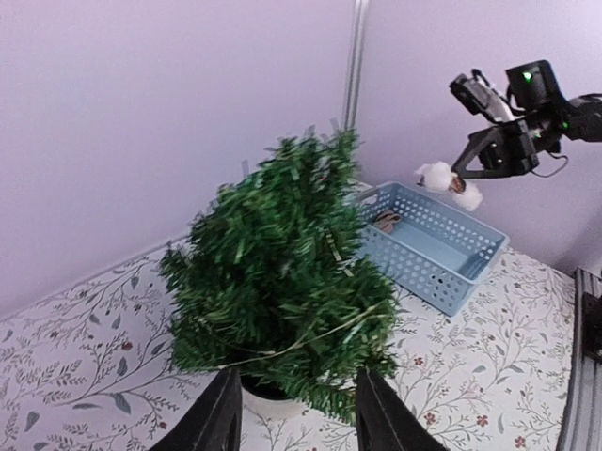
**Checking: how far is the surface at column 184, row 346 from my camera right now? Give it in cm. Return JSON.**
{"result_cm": 21}

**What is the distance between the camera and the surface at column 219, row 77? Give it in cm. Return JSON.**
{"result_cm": 55}

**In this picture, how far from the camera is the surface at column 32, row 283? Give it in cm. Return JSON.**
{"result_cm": 40}

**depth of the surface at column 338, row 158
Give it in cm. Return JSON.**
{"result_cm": 20}

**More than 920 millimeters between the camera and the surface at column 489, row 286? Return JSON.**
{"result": false}

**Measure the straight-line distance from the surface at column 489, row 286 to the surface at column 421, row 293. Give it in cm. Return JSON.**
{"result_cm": 17}

